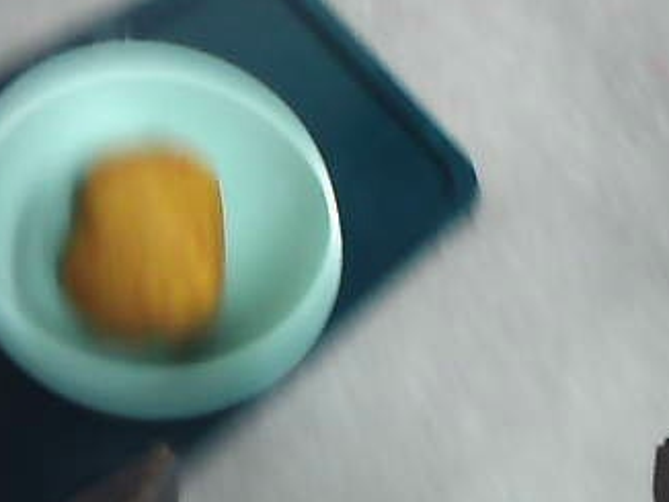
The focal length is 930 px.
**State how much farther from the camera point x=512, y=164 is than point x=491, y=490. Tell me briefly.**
I'd say 6.8 cm.

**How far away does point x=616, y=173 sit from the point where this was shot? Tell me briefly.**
Somewhere near 45.1 cm.

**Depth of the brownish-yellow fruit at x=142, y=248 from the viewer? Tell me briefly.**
32.2 cm from the camera.

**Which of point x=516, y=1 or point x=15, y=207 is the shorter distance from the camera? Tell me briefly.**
Point x=15, y=207 is closer to the camera.

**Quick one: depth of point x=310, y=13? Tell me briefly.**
Approximately 43.5 cm.

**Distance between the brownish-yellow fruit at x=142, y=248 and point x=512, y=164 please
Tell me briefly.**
I get 19.1 cm.

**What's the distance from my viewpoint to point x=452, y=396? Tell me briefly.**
Looks like 38.0 cm.

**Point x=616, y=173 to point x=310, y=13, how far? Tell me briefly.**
About 16.7 cm apart.

